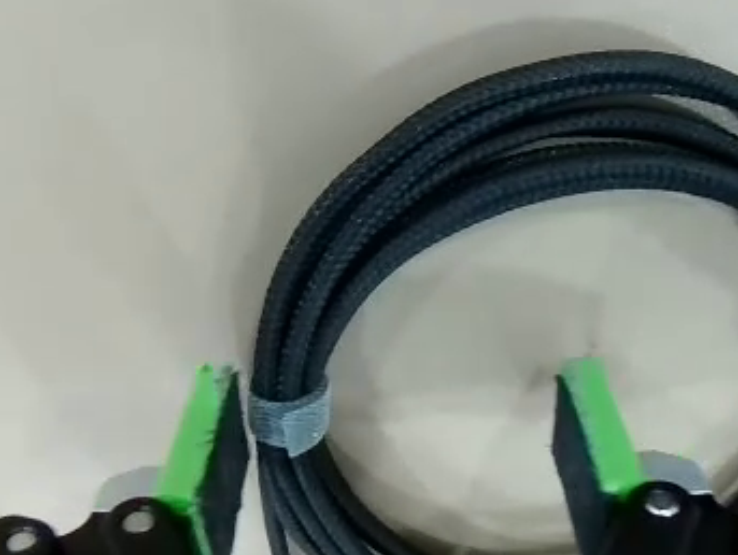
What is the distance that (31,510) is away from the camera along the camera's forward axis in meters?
0.186

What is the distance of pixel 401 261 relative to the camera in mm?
139

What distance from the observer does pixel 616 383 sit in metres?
0.161

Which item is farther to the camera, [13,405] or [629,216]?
[13,405]

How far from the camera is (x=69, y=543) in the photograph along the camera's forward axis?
0.104 meters

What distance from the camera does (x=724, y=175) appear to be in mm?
127

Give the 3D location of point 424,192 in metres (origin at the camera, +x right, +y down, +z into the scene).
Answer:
(0.010, -0.015, 0.134)

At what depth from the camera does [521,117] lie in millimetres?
128

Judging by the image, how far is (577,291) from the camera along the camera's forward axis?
0.152 metres

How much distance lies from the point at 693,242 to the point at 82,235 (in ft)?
0.403

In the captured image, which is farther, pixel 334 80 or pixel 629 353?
pixel 629 353

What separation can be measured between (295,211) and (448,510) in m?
0.081

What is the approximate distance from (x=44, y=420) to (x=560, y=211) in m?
0.125

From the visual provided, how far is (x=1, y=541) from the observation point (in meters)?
0.100

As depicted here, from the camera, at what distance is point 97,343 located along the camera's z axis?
16.2cm

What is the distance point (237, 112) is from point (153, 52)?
0.019 metres

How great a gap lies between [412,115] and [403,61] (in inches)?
0.48

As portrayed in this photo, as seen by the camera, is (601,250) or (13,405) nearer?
(601,250)

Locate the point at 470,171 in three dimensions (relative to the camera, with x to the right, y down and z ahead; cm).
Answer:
(1.7, -1.8, 13.3)

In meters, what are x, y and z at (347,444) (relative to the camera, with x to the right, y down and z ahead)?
(-0.005, 0.037, 0.170)

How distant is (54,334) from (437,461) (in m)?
0.089
